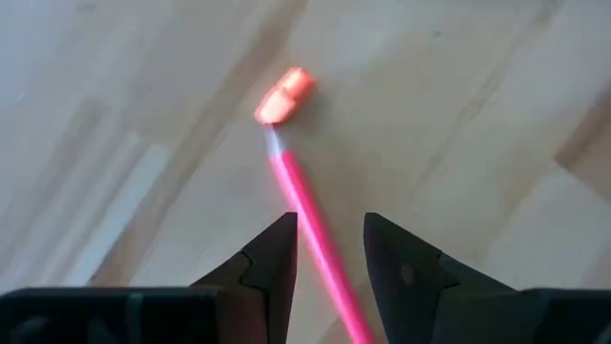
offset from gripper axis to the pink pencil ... left: 20 mm / up: 19 mm
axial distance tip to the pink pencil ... 24 mm
